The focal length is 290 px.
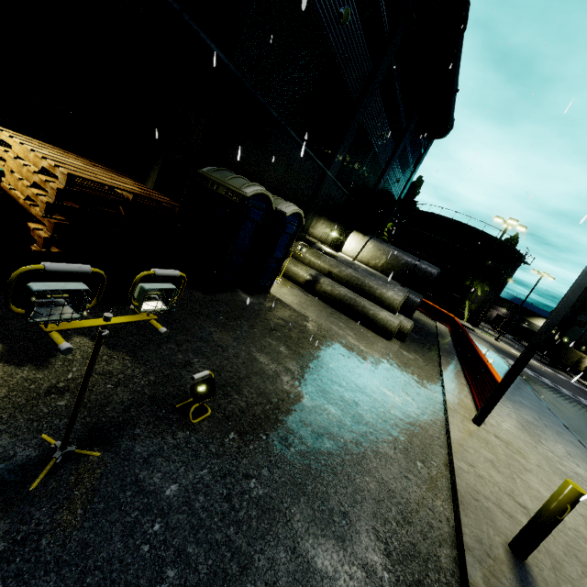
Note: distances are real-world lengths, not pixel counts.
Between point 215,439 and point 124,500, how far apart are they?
1119mm

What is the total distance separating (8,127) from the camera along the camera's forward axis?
4.70m

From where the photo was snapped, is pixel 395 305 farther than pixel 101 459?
Yes

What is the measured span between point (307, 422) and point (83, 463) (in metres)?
2.91

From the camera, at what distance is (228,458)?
10.9 feet

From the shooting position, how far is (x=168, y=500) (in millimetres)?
2617

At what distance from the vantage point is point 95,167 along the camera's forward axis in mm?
4957

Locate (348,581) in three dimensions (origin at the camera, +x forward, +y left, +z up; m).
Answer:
(2.68, -0.50, -2.63)

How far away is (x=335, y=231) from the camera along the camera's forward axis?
17906 mm

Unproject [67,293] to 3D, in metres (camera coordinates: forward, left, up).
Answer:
(1.97, 1.51, 0.00)

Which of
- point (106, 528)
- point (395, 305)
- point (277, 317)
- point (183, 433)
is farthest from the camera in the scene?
point (395, 305)

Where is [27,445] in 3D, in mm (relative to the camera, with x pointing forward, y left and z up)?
(2504, 2273, -1295)

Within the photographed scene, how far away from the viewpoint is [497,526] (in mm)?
4129

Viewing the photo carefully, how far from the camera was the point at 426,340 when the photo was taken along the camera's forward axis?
51.5 feet

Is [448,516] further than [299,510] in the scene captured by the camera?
Yes

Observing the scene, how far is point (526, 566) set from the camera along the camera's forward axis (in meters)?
3.67

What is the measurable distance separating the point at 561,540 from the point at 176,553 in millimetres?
5776

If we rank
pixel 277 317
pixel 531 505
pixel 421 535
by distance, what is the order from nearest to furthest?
1. pixel 421 535
2. pixel 531 505
3. pixel 277 317

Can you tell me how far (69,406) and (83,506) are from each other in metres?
1.09

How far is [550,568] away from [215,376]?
5.18 m

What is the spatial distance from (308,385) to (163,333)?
3.71m

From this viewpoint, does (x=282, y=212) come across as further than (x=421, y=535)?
Yes

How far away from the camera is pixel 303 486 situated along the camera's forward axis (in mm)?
3416
